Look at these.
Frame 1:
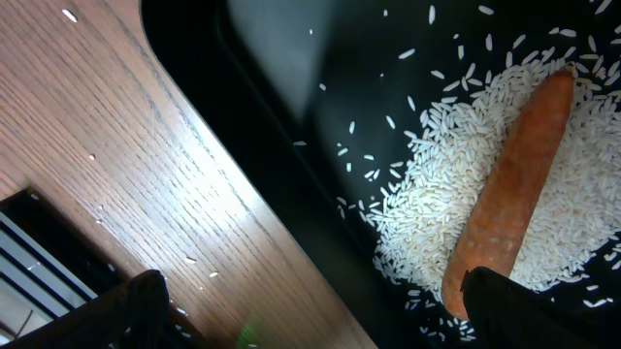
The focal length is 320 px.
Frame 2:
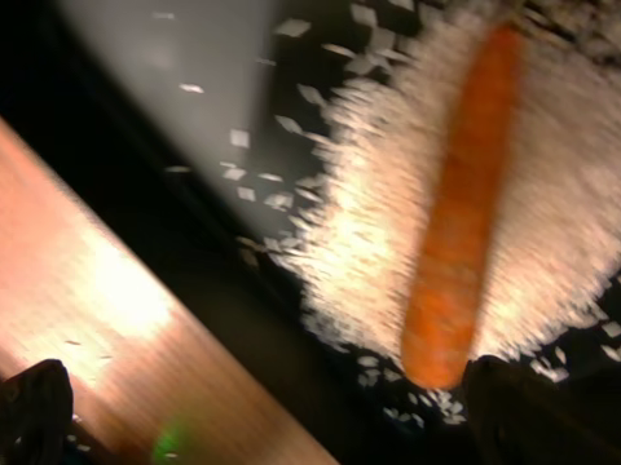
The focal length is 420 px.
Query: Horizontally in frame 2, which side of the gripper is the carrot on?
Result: right
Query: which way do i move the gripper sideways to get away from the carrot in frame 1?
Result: left
